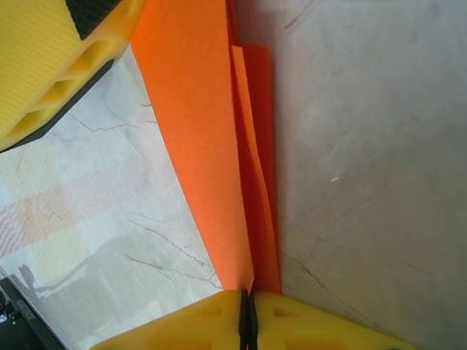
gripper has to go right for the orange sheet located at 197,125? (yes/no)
no
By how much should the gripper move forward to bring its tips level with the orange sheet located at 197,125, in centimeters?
0.9 centimeters
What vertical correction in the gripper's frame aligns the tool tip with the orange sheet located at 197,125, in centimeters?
up: 4.4 centimeters
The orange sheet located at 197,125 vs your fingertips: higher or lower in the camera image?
higher
